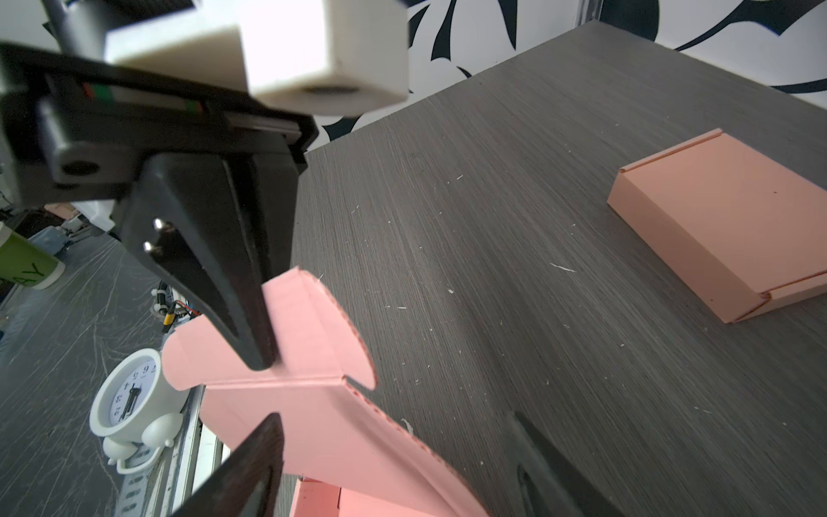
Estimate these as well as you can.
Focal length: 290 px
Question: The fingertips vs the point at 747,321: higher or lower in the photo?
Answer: lower

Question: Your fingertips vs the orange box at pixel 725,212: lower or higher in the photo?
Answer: lower

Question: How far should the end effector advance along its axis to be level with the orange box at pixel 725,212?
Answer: 16.9 cm

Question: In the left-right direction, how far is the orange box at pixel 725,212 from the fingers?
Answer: 28.0 cm to the right

